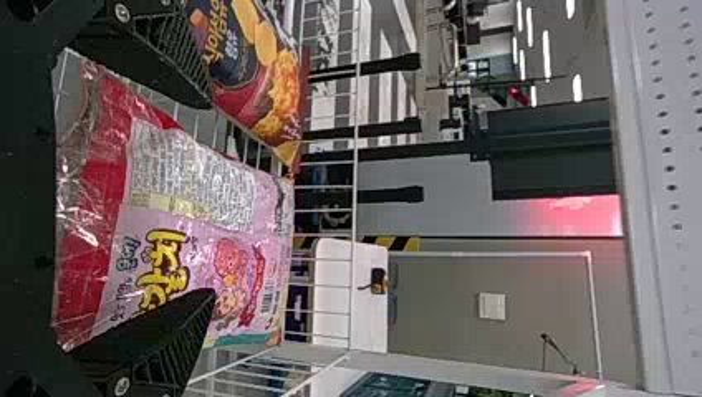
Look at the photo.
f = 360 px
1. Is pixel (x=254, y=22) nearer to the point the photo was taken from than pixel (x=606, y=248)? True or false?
true
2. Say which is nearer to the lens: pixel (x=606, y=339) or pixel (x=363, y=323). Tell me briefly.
Pixel (x=363, y=323), I think.
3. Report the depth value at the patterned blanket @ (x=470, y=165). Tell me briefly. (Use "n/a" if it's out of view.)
n/a
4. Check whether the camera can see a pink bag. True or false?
true
